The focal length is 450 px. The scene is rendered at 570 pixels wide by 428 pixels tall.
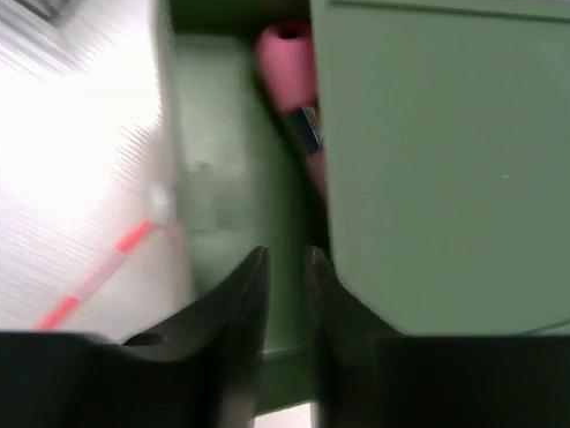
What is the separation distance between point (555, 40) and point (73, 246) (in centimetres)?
35.5

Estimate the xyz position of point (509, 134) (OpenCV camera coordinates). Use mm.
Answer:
(114, -40, 222)

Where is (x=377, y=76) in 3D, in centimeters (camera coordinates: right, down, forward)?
(4.1, -6.1, 19.7)

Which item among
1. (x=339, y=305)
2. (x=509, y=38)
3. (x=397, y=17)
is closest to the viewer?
(x=339, y=305)

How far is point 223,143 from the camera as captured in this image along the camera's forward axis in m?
0.242

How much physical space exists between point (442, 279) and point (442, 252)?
0.043 ft

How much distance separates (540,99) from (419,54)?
77 millimetres

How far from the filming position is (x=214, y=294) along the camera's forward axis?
0.102 meters

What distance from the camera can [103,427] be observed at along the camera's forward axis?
37 millimetres

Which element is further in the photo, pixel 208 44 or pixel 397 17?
pixel 208 44

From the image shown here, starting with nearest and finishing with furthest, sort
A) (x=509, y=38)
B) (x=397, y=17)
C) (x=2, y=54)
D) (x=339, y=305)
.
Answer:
(x=339, y=305), (x=397, y=17), (x=509, y=38), (x=2, y=54)

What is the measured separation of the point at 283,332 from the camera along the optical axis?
0.816 ft

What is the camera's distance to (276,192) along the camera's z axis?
0.822 ft

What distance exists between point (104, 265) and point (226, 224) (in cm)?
17.0

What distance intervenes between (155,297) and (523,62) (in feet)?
1.027

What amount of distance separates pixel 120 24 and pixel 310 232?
24.9 centimetres

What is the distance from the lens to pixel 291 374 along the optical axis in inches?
8.69

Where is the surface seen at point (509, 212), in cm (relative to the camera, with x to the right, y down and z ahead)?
(11.3, -0.1, 22.2)

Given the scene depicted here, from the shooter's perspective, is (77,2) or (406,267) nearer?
(406,267)

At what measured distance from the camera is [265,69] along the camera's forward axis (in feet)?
0.754

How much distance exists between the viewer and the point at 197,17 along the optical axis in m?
0.220

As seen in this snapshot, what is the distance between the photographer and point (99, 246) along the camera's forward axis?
1.197 feet

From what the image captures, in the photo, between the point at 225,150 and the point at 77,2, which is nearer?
the point at 225,150
